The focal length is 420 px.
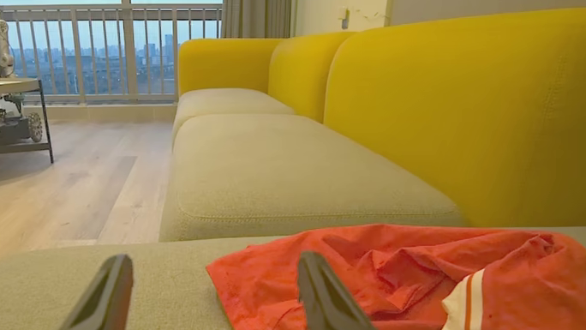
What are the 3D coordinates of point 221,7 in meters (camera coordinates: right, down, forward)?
(-0.622, -1.353, 3.662)

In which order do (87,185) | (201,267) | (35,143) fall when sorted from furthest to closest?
(35,143), (87,185), (201,267)

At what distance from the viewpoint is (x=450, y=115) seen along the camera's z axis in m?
0.964

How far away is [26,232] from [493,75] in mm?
1441

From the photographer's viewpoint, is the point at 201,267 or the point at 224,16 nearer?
the point at 201,267

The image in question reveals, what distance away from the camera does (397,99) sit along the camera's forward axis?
118.9 centimetres

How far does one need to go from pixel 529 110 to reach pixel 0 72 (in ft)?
9.094

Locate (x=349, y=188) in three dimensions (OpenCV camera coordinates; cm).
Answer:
(10.3, 4.6, 84.5)

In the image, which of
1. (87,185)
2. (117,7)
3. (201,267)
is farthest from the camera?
(117,7)

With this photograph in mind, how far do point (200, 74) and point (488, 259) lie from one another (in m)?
2.663

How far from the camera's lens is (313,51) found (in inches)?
77.21

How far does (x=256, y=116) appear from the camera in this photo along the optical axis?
161.0 cm

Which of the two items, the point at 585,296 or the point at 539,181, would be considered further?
the point at 539,181

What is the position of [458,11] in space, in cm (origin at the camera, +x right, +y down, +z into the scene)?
(51.8, -48.8, 150.1)

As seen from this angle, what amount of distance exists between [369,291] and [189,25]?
3.714 meters

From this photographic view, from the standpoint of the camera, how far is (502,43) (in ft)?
2.813

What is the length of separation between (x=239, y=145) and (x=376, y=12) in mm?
1234

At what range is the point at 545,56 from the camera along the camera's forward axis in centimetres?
76.7

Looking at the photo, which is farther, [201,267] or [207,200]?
[207,200]

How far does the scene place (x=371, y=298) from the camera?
35.7 cm

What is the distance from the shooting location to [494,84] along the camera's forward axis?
84.6cm

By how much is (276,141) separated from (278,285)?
0.835 metres

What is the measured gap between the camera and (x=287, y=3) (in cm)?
360.9
